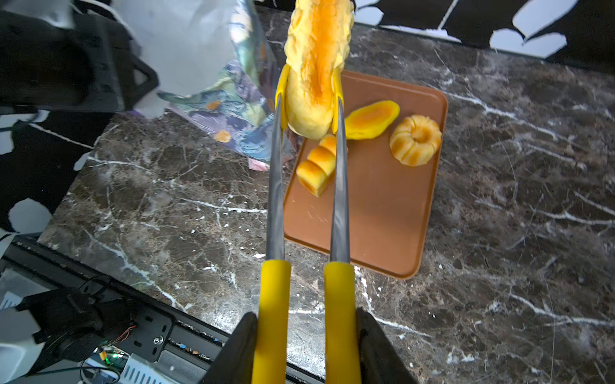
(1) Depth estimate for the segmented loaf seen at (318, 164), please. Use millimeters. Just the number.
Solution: 369
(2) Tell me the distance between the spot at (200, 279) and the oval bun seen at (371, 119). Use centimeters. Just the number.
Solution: 43.6
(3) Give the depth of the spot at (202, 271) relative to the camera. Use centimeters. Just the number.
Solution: 41.4
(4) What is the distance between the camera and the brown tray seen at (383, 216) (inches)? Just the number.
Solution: 16.2
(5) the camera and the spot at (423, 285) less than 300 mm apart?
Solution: No
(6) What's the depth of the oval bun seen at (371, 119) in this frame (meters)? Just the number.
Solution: 0.419
